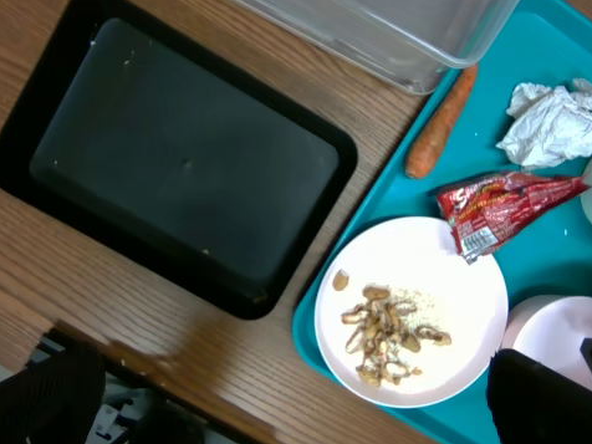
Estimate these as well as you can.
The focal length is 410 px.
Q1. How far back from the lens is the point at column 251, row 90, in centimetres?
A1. 36.6 centimetres

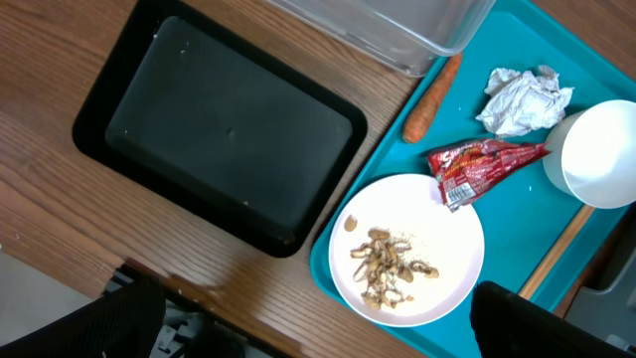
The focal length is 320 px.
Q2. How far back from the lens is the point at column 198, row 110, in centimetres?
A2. 36.7 centimetres

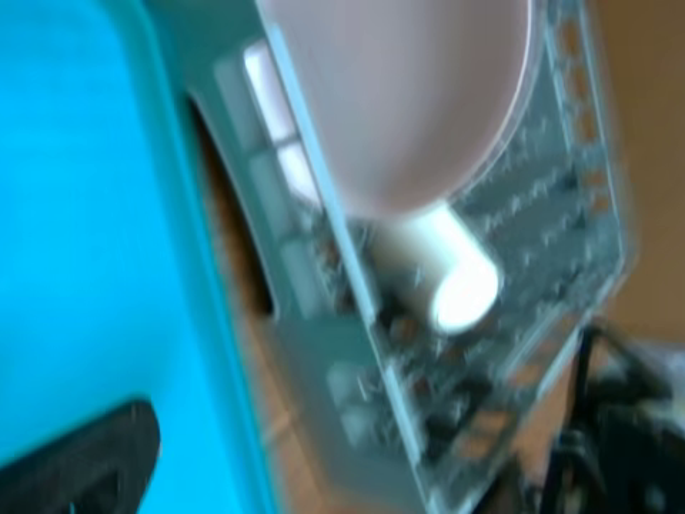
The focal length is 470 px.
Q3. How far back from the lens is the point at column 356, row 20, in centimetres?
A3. 26.1 centimetres

